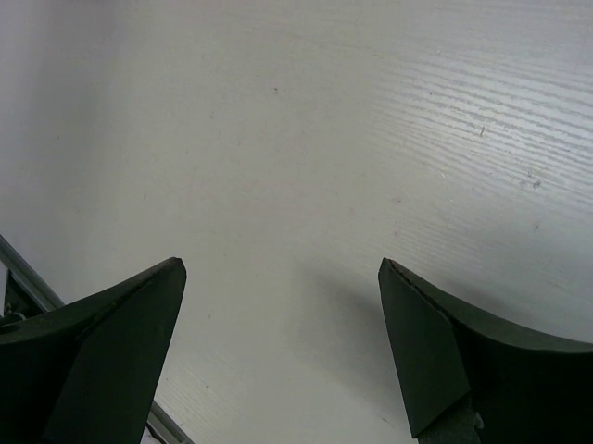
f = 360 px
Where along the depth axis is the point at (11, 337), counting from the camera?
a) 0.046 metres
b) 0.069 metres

b

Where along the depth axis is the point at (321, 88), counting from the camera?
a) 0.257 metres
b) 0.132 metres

a

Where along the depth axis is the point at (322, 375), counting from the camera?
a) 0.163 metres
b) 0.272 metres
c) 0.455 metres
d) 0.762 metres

b

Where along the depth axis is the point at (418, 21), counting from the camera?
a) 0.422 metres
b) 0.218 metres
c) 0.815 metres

b

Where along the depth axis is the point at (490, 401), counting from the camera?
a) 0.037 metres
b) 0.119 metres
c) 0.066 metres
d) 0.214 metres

c

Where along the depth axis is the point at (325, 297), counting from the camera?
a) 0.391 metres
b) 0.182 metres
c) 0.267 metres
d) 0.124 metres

c

